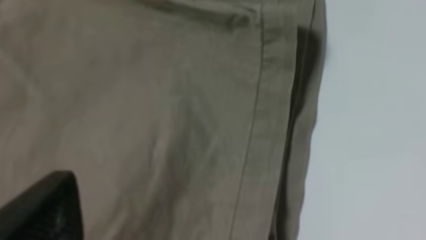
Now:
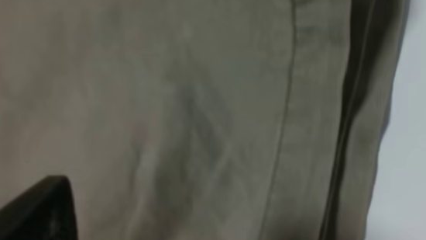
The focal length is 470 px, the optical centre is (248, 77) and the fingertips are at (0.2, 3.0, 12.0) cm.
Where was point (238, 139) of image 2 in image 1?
[221, 133]
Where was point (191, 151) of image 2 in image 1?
[190, 140]
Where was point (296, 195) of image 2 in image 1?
[261, 168]
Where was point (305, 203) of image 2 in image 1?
[267, 174]
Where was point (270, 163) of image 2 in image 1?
[244, 146]
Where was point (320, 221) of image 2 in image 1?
[277, 184]
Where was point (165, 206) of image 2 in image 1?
[173, 176]
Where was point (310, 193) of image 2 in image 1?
[270, 167]
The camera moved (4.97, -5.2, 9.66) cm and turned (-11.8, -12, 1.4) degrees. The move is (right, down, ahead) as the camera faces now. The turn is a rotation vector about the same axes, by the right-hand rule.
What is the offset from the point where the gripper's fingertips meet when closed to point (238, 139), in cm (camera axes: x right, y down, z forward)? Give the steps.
In image 1: (221, 133)
Lens distortion: small
With the camera's turn undone = (221, 133) rotated by (11.8, 12, -1.4) degrees = (320, 35)
Shift in y = 35 - 139 = -104 px
Pixels from centre = 35 - 77 = -42 px
Depth = (focal length * move down - pixels from centre * move ahead) / shift = (470 * (-5.2) - (-42) * 9.66) / (-104) = (-2444 - (-405.72)) / (-104) = -2038.28 / (-104) = 19.6 cm
Right of the camera = (x - centre x) * depth / focal length = (238 - 248) * 19.6 / 470 = -0.4 cm
Down from the camera = (y - centre y) * depth / focal length = (139 - 77) * 19.6 / 470 = 2.6 cm
From the fingertips = (right, down, depth) - fingertips = (-0.4, 2.6, 19.6) - (0.2, 3.0, 12.0) = (-0.6, -0.4, 7.6) cm
Between the fingers? no
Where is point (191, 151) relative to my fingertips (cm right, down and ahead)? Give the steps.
In image 1: (190, 140)
Lens distortion: small
With the camera's turn undone = (190, 140) rotated by (11.8, 12, -1.4) degrees = (290, 43)
Shift in y = 43 - 151 = -108 px
Pixels from centre = 43 - 77 = -34 px
Depth = (focal length * move down - pixels from centre * move ahead) / shift = (470 * (-5.2) - (-34) * 9.66) / (-108) = (-2444 - (-328.44)) / (-108) = -2115.56 / (-108) = 19.6 cm
Right of the camera = (x - centre x) * depth / focal length = (191 - 248) * 19.6 / 470 = -2.4 cm
Down from the camera = (y - centre y) * depth / focal length = (151 - 77) * 19.6 / 470 = 3.1 cm
From the fingertips = (right, down, depth) - fingertips = (-2.4, 3.1, 19.6) - (0.2, 3.0, 12.0) = (-2.6, 0.1, 7.6) cm
Between the fingers? no
